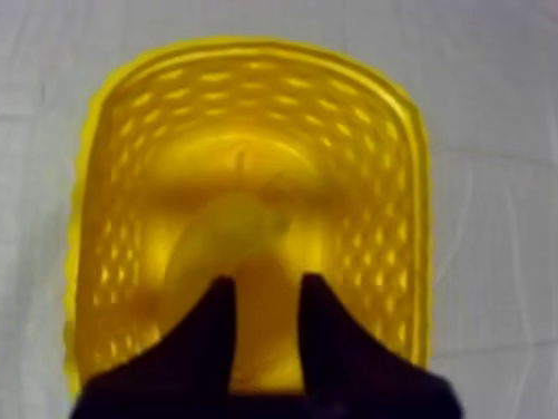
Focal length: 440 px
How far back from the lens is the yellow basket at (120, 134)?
It's roughly 21.8 centimeters from the lens.
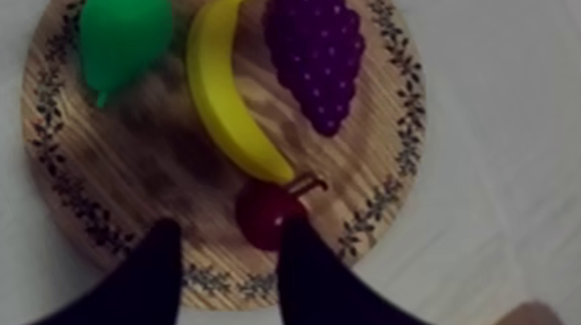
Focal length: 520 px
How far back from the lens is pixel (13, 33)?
It's roughly 32.5 centimeters from the lens.
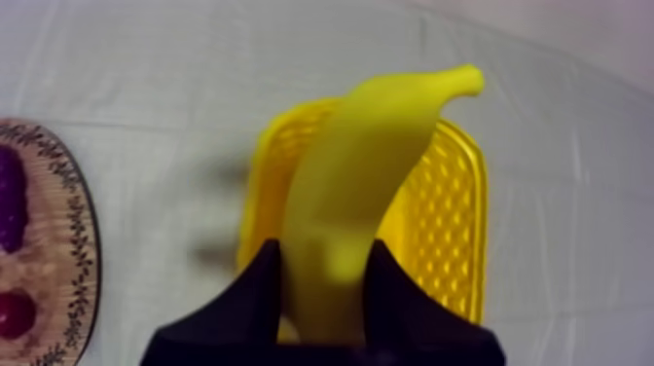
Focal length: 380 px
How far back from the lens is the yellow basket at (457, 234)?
It's roughly 30.3 centimeters from the lens.
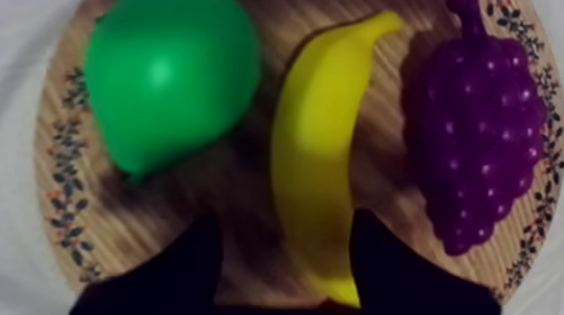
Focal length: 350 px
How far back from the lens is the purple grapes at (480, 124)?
It's roughly 12.1 centimeters from the lens.
